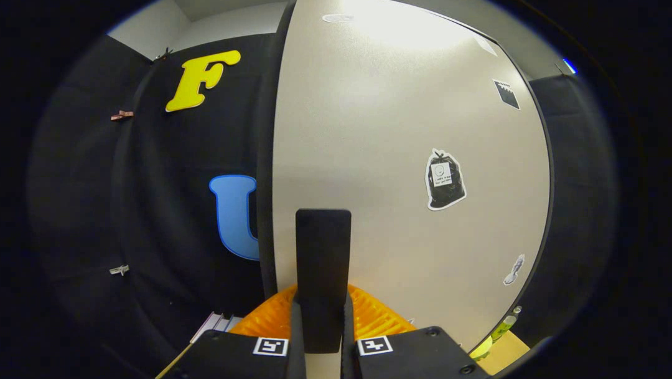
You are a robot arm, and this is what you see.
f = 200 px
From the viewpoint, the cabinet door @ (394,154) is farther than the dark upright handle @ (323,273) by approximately 5 centimeters.
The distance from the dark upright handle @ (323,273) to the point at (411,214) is 9 centimeters.
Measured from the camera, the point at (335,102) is 15 centimeters away.
